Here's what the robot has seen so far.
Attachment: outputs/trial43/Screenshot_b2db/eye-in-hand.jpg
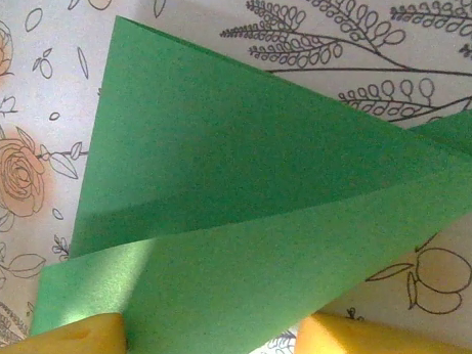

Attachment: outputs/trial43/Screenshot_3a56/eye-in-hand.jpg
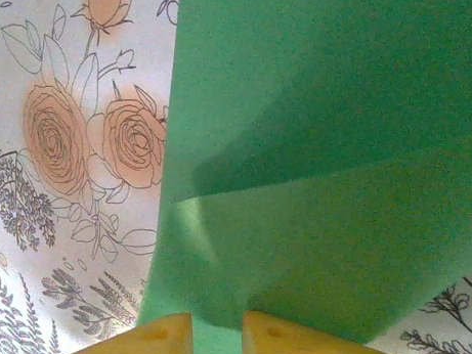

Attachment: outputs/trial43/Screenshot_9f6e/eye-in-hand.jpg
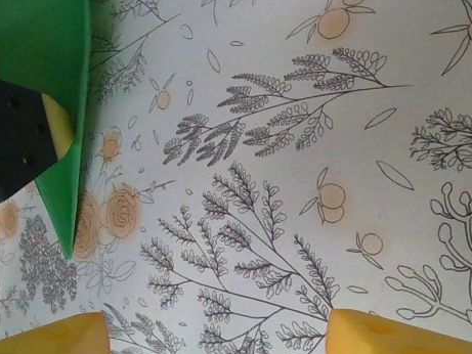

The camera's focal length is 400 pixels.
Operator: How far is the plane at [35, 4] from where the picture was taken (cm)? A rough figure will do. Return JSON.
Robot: {"result_cm": 22}
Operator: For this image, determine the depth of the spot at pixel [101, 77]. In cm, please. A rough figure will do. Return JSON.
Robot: {"result_cm": 23}
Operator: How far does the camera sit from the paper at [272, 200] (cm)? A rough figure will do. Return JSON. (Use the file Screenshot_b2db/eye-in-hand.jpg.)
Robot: {"result_cm": 8}
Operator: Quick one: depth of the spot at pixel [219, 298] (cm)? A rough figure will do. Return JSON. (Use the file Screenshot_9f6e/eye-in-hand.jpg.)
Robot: {"result_cm": 17}
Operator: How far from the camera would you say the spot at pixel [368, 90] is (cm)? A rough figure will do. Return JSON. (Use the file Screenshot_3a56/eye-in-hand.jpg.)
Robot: {"result_cm": 6}
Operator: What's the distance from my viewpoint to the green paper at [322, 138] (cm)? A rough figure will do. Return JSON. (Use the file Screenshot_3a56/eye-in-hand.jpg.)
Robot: {"result_cm": 7}
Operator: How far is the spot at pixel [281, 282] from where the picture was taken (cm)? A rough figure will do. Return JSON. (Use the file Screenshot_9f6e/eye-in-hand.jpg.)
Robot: {"result_cm": 15}
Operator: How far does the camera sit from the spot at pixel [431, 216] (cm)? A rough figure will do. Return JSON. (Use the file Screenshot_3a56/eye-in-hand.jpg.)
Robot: {"result_cm": 6}
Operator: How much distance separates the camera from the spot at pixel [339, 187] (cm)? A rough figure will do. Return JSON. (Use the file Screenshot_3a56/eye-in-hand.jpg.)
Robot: {"result_cm": 7}
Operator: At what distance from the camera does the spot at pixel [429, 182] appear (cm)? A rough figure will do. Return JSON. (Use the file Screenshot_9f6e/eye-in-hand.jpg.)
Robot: {"result_cm": 12}
